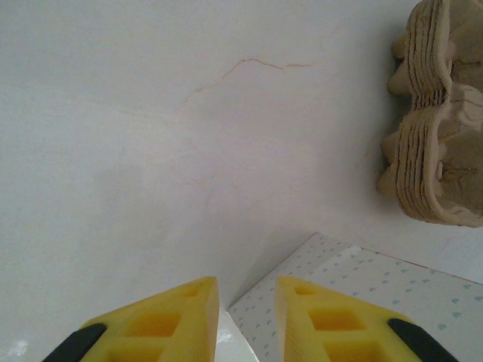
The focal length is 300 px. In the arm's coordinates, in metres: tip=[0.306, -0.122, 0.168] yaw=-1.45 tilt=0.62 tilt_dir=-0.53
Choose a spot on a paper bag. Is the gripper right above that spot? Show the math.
Paper bag: at (362, 290)
Spot straight below the gripper: (169, 231)
Error right in the picture: about 0.110 m
Error up in the picture: about -0.035 m
Picture right, in the arm's axes = (cos(yaw), sin(yaw)) = (cos(-1.45), sin(-1.45)) = (0.121, -0.993)
Picture up, in the arm's axes = (-sin(yaw), cos(yaw)) = (0.993, 0.121)
Move = error right * picture right + error up * picture up = 0.110 * (0.121, -0.993) + (-0.035) * (0.993, 0.121) = (-0.021, -0.113) m
New position = tip + move = (0.306, -0.122) + (-0.021, -0.113) = (0.285, -0.235) m
Distance to move = sqrt((-0.021)^2 + (-0.113)^2) = 0.115 m
Lined up (within 0.02 m)? 0.115 >= 0.02, so no
